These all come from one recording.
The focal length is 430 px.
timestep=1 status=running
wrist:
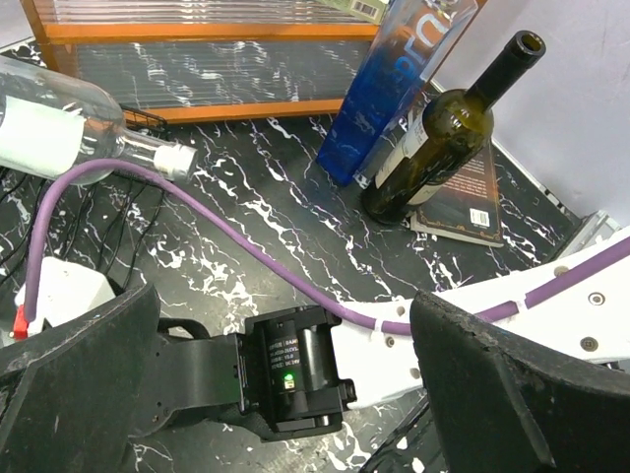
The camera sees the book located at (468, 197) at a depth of 65.1 centimeters.
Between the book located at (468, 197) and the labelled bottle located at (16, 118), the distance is 57.3 centimeters.
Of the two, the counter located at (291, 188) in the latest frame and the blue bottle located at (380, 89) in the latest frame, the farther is the counter.
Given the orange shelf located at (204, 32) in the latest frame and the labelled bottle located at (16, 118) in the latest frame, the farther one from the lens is the orange shelf.
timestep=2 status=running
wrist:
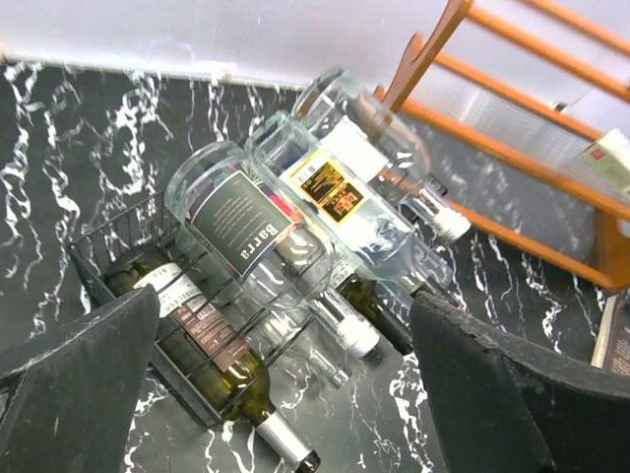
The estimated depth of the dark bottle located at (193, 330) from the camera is 41.0 centimeters.
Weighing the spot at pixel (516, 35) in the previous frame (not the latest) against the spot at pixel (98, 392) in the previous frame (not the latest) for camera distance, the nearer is the spot at pixel (98, 392) in the previous frame (not the latest).
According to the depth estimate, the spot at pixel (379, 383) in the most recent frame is 54.0 centimeters from the camera.
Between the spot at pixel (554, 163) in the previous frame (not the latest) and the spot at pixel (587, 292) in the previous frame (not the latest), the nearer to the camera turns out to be the spot at pixel (587, 292) in the previous frame (not the latest).
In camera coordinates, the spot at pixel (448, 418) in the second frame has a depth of 11.5 centimeters.
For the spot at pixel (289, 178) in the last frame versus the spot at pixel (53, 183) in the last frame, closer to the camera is the spot at pixel (289, 178) in the last frame.
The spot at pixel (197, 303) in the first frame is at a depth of 49.2 centimeters.
